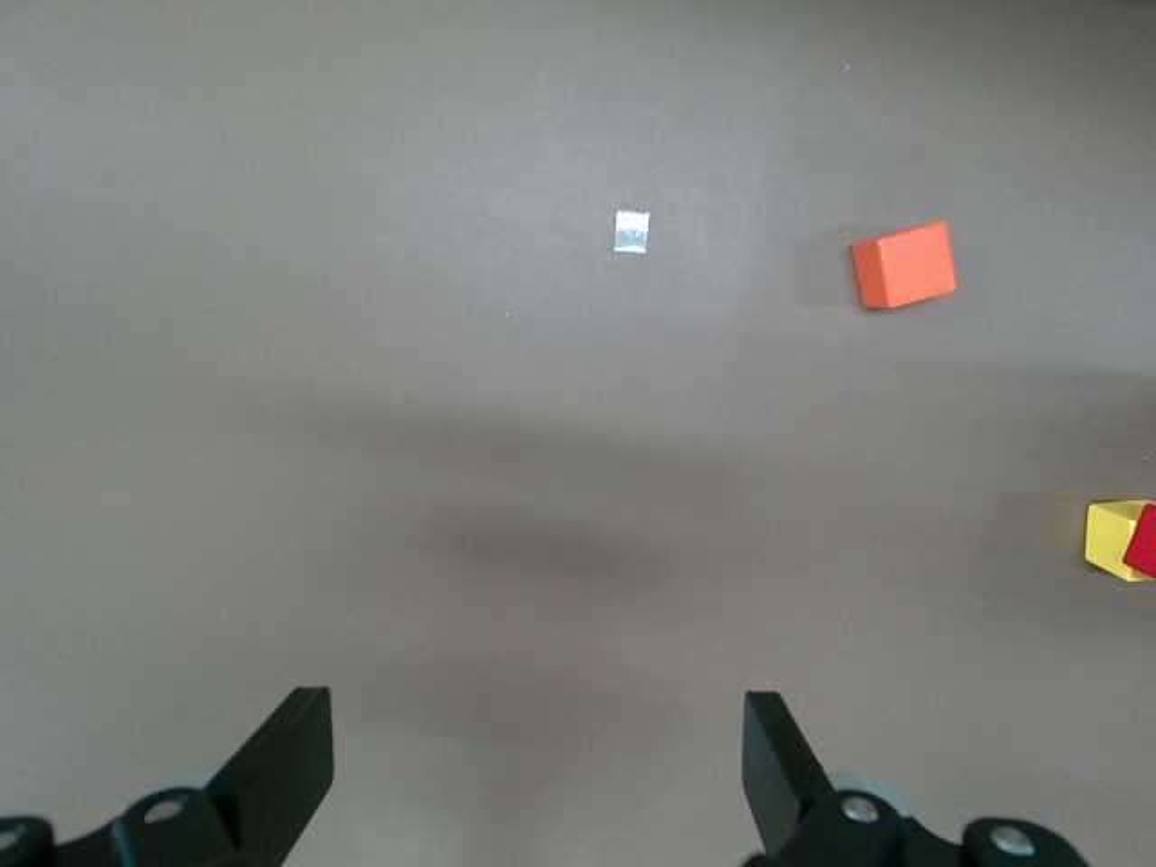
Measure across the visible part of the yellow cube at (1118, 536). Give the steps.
Physical size ≈ 5.9 cm
Endpoints: (1117, 575), (1119, 501)
Size in the image = √((1119 − 1117)² + (575 − 501)²) = 74 px
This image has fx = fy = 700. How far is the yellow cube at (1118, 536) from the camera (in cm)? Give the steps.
Distance = focal length × physical size / size in the image = 700 × 5.9 / 74 = 55.8 cm
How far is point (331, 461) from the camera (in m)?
0.564
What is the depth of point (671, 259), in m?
0.535
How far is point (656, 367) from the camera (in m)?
0.551
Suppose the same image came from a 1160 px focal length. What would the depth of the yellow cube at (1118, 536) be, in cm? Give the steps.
Distance = focal length × physical size / size in the image = 1160 × 5.9 / 74 = 92.5 cm
